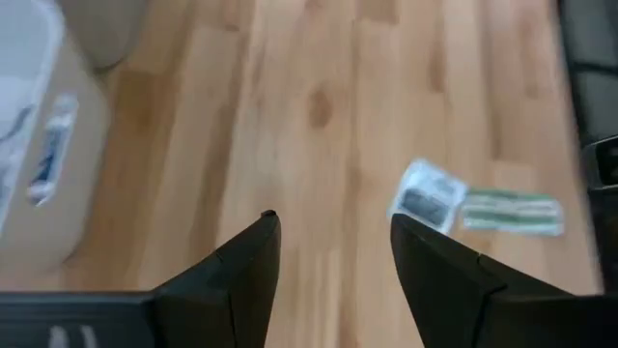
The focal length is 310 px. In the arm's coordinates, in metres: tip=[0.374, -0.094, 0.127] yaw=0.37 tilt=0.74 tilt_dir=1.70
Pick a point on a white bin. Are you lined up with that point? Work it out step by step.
White bin: at (54, 114)
Where the gripper would land if lowered straight down: (290, 264)
Gap right in the image ≈ -0.124 m
Gap up in the image ≈ 0.058 m
Image right, in the arm's axes = (cos(yaw), sin(yaw)) = (cos(0.37), sin(0.37)) = (0.932, 0.362)
Image up, in the arm's axes = (-sin(yaw), cos(yaw)) = (-0.362, 0.932)
Move = gap right · image right + gap up · image up = -0.124 · (0.932, 0.362) + 0.058 · (-0.362, 0.932) = (-0.137, 0.009) m
Goal = tip + move = (0.374, -0.094) + (-0.137, 0.009) = (0.237, -0.085) m
Length of the move = √((-0.137)² + 0.009²) = 0.137 m
Lined up (within 0.02 m)? 0.137 ≥ 0.02, so no
